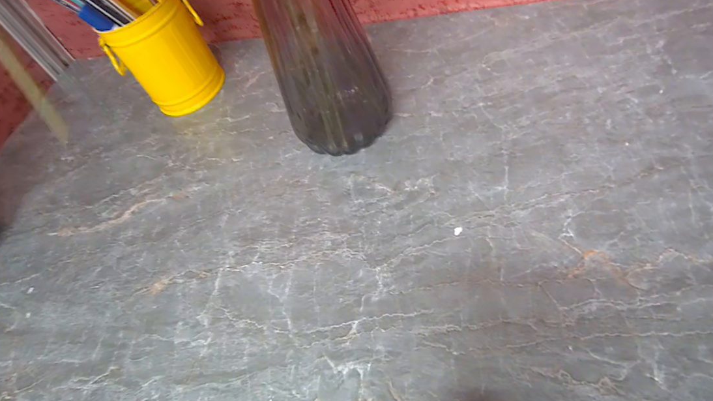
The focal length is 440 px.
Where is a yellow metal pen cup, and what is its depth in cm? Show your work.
Location: (159, 47)
Opposite edges: (129, 72), (201, 21)
Apparent size = sqrt((201 - 129)**2 + (72 - 21)**2) = 88 px
Real size ~ 9.9 cm
Depth = focal length * real size / apparent size = 440 * 9.9 / 88 = 49.5 cm
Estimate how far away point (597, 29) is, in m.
0.431
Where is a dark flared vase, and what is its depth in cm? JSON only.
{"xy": [333, 85], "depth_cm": 37.0}
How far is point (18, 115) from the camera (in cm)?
70.7
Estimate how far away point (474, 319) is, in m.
0.307
